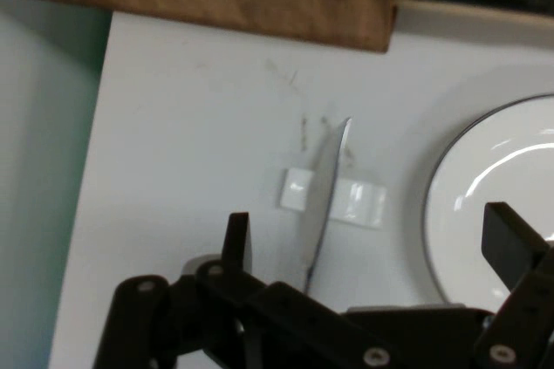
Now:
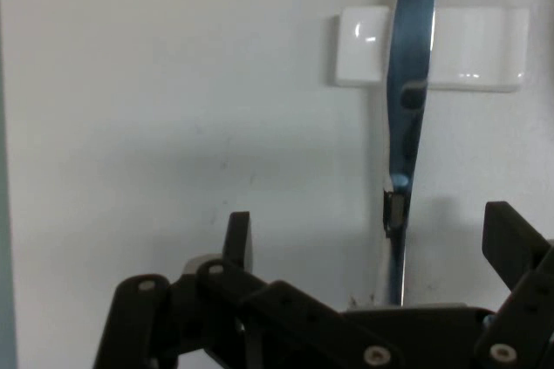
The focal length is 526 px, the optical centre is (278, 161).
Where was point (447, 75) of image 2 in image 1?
[339, 214]
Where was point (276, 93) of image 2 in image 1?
[246, 206]
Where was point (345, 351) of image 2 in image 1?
on the gripper
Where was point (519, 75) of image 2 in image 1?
[376, 222]
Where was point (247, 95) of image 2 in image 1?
[229, 204]
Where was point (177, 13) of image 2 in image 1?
[198, 150]
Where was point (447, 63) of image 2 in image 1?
[340, 208]
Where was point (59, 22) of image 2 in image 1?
[127, 142]
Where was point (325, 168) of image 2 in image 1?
[266, 256]
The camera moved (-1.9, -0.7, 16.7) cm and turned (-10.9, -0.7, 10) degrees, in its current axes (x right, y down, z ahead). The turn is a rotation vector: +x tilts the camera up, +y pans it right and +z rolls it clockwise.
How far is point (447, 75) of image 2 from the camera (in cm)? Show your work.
Match in image 1: (339, 214)
Lens distortion: small
Without the rotation = (339, 214) rotated by (10.9, 0.7, -10) degrees = (345, 102)
Shift in x = 345 - 447 = -102 px
Pixels from centre = 345 - 278 = 67 px
Depth = (focal length * move right - pixels from centre * move ahead) / shift = (526 * (-1.9) - 67 * 16.7) / (-102) = (-999.4 - 1118.9) / (-102) = -2118.3 / (-102) = 20.8 cm
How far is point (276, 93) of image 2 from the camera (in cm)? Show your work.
Match in image 1: (246, 206)
Lens distortion: small
Without the rotation = (246, 206) rotated by (10.9, 0.7, -10) degrees = (252, 110)
Shift in x = 252 - 276 = -24 px
Pixels from centre = 252 - 278 = -26 px
Depth = (focal length * move right - pixels from centre * move ahead) / shift = (526 * (-1.9) - (-26) * 16.7) / (-24) = (-999.4 - (-434.2)) / (-24) = -565.2 / (-24) = 23.6 cm
